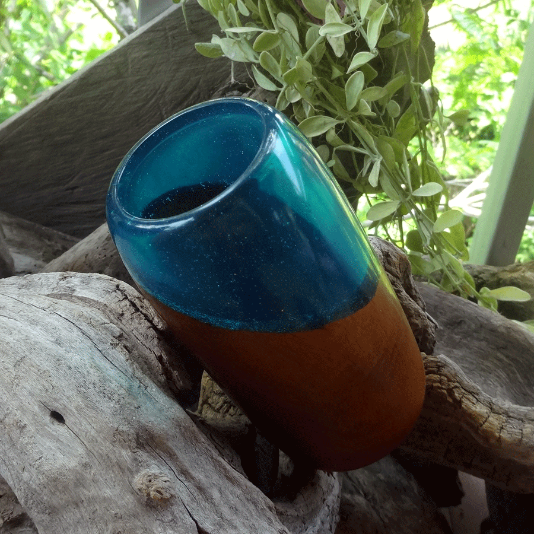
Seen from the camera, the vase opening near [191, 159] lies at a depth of 44.4 centimetres.
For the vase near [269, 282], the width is 10.0 centimetres.
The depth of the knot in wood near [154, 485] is 37.2 centimetres.
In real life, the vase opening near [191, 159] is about 8.9 centimetres long.
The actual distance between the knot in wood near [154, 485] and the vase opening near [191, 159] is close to 17.3 centimetres.
